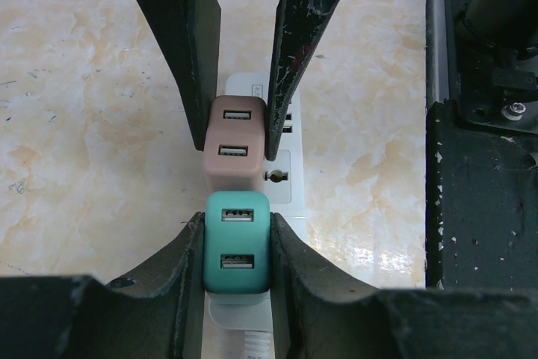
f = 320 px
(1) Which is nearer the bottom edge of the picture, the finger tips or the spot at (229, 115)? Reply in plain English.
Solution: The finger tips are nearer the bottom of the picture than the spot at (229, 115).
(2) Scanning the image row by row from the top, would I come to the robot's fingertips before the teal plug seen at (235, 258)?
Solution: Yes.
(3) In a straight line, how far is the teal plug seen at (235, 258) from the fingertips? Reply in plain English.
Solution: The teal plug seen at (235, 258) lies roughly 0.031 metres from the fingertips.
